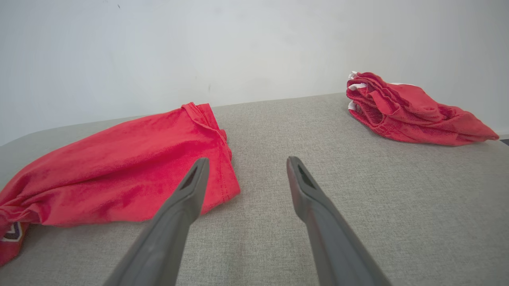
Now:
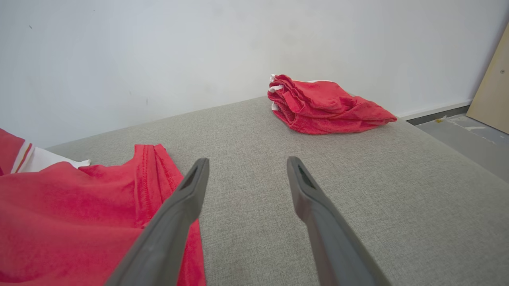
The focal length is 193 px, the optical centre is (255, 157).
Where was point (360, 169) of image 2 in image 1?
[459, 187]
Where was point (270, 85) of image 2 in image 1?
[349, 82]
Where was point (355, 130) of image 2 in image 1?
[450, 143]
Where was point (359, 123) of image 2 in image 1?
[455, 136]
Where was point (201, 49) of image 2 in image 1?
[271, 40]
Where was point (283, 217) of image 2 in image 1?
[375, 224]
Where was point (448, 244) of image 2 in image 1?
out of view
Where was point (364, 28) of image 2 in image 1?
[450, 33]
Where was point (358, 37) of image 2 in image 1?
[442, 42]
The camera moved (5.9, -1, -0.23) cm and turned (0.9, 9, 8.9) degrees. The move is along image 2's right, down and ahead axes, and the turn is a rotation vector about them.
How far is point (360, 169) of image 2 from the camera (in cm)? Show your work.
In image 1: (459, 187)
Lens distortion: too large to triangulate
Estimated depth ≈ 21.8 cm
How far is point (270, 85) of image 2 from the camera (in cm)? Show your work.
In image 1: (349, 82)
Lens distortion: small
Corrected for the turn = (349, 82) rotated by (-0.9, -9, -8.9) degrees = (302, 79)
Parallax in x = 302 − 270 = 32 px
Pixels from centre = 302 − 255 = 47 px
Depth = (focal length × move right − pixels from centre × move ahead) ÷ parallax = (193 × 5.9 − 47 × (-0.23)) ÷ 32 = (1138.7 − (-10.81)) ÷ 32 = 1149.51 ÷ 32 = 35.9 cm
